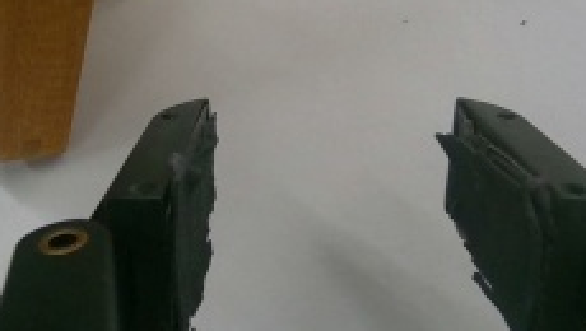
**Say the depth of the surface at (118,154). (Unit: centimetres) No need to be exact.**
16 cm

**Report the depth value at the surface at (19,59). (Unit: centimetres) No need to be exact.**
13 cm

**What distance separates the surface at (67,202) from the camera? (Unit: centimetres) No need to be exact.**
16 cm

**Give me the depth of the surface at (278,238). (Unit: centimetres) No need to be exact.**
15 cm

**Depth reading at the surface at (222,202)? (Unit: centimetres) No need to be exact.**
15 cm

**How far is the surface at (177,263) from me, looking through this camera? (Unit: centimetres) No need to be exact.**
8 cm

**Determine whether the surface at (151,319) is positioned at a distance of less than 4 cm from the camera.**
no

